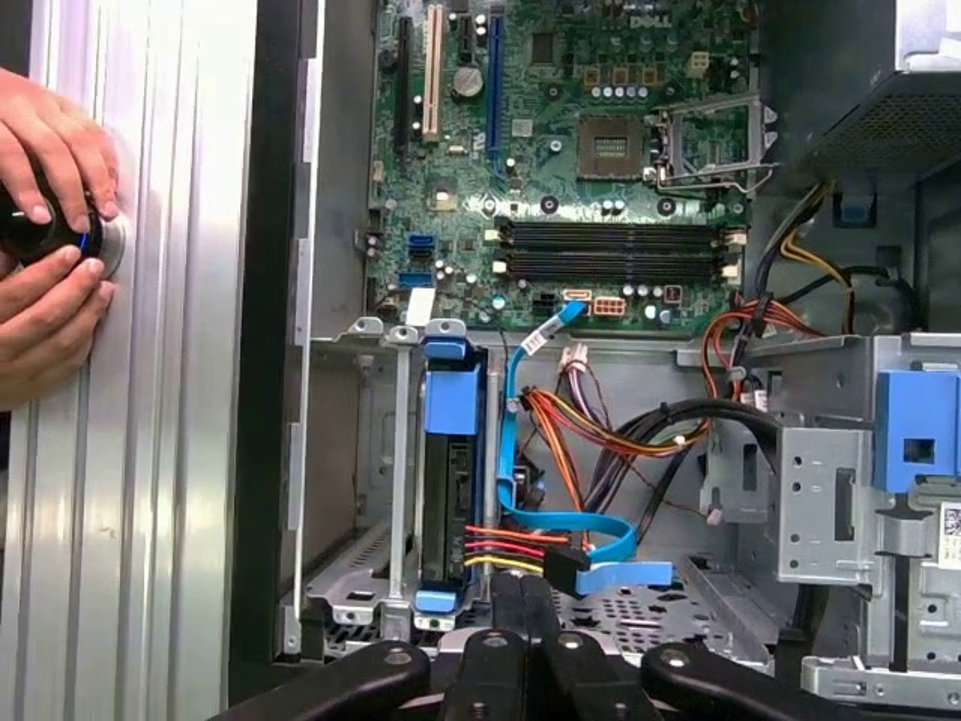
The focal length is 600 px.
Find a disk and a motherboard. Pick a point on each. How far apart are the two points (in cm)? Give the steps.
Disk: pixel (448, 458), depth: about 25.1 cm
Motherboard: pixel (578, 167), depth: about 38.0 cm
Offset in the image plane: about 18.4 cm
Depth offset = 38.0 - 25.1 = 12.9 cm
Total distance = sqrt(offset in the image plane^2 + depth offset^2) = sqrt(18.4^2 + 12.9^2) = 22.5 cm
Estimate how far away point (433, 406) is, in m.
0.248
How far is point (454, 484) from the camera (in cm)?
25.0
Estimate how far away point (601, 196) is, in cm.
38.1
